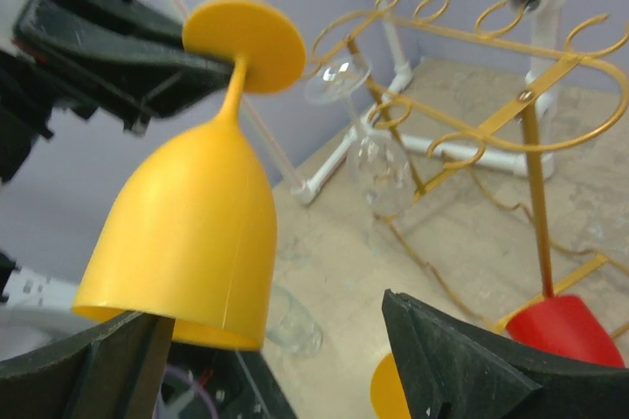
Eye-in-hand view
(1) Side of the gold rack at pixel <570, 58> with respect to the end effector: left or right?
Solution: right
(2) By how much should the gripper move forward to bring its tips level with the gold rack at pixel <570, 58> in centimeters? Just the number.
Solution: 15.6
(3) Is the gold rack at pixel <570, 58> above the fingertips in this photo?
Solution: yes
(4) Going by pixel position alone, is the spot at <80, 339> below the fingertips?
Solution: yes
